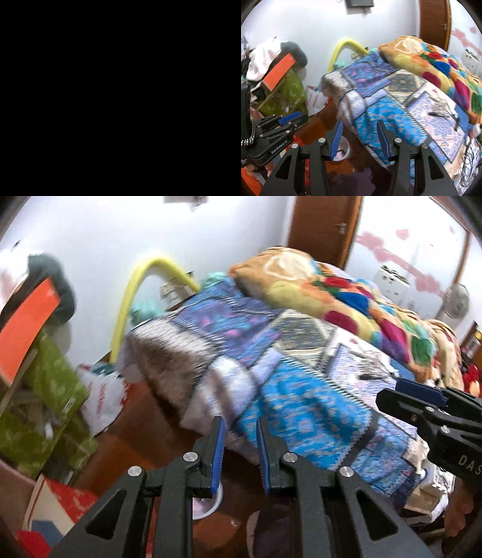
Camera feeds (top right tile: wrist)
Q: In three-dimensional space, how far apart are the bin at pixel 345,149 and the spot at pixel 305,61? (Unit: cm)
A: 91.5
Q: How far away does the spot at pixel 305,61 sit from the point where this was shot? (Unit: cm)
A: 79.0
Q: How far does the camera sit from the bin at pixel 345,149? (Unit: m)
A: 0.670
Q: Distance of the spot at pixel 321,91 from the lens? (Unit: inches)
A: 26.7
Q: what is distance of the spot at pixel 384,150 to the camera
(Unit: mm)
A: 76
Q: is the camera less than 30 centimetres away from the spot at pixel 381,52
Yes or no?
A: No
